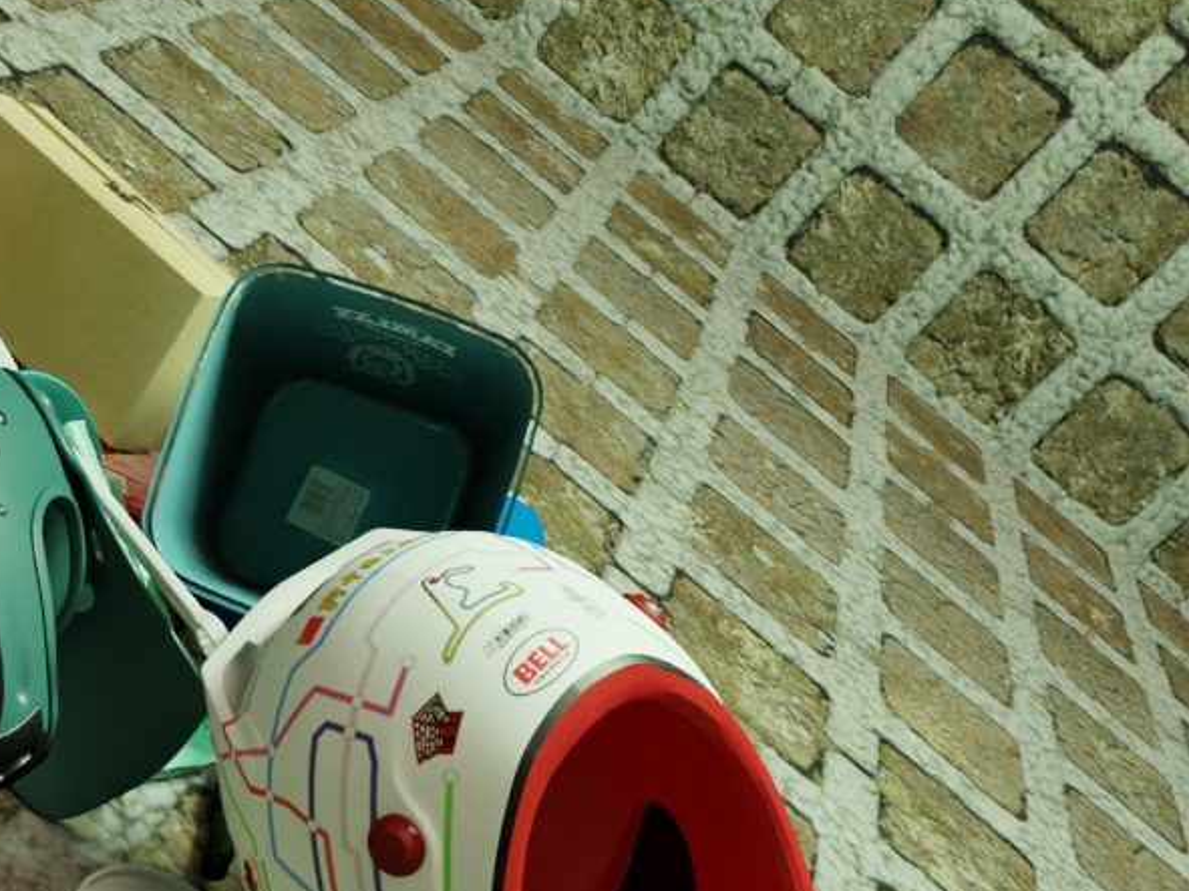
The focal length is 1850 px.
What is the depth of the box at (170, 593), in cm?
103.1
